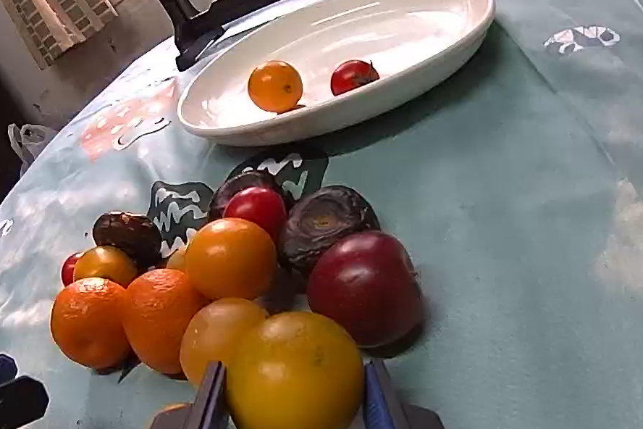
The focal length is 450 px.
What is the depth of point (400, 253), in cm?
14.3
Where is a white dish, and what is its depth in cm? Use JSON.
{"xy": [419, 27], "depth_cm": 31.6}
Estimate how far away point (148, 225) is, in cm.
25.0
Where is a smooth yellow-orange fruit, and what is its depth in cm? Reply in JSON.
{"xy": [218, 325], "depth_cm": 15.1}
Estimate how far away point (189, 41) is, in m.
0.571
